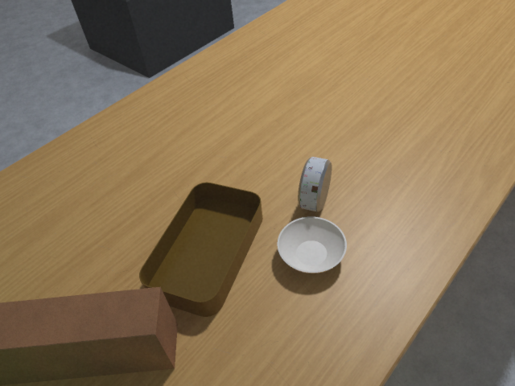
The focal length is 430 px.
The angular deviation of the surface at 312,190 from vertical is 32°.
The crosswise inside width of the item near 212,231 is 118 millimetres.
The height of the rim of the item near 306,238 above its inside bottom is 25 millimetres.
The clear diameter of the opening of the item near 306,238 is 96 millimetres.
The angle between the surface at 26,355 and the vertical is 0°.
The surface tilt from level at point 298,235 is 39°.
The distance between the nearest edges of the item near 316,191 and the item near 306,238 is 14 millimetres.
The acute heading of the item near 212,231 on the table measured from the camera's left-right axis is 69°.
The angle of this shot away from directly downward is 43°.
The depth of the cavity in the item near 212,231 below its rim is 39 millimetres.
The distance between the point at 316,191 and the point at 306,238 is 75 millimetres.
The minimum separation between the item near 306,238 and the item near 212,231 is 43 millimetres.
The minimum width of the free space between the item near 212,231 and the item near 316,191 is 58 millimetres.
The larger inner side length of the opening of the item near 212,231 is 203 millimetres.
